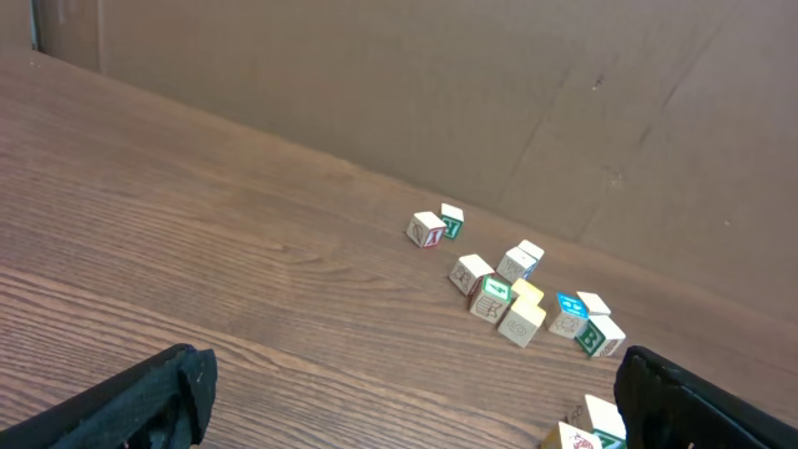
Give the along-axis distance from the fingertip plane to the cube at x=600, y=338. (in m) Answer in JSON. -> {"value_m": 0.241}
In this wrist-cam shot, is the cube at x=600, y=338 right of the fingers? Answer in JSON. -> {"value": true}
